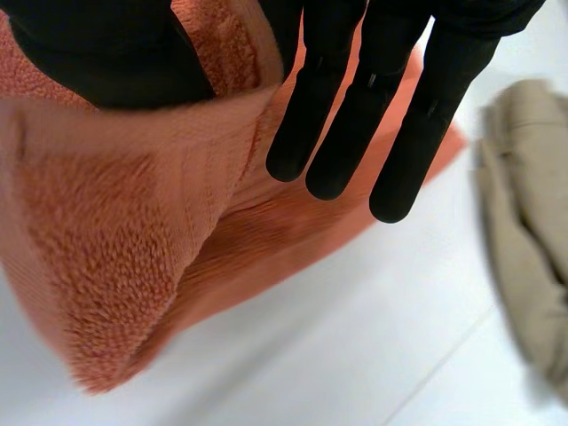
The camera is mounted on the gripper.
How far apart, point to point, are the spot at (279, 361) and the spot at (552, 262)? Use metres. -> 0.215 metres.
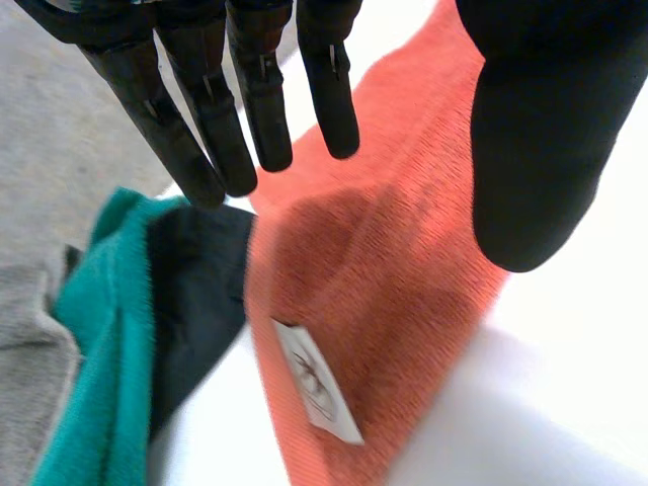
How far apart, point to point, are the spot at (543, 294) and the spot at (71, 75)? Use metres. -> 0.577 metres.
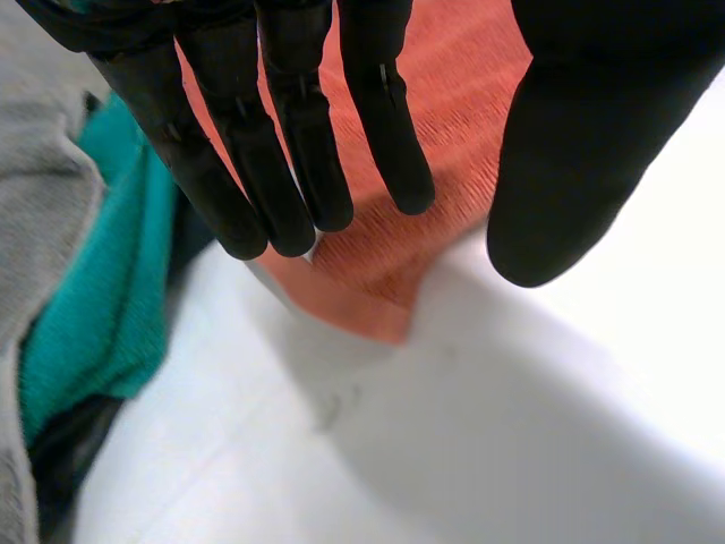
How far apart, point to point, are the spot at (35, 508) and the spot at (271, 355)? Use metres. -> 0.114 metres.
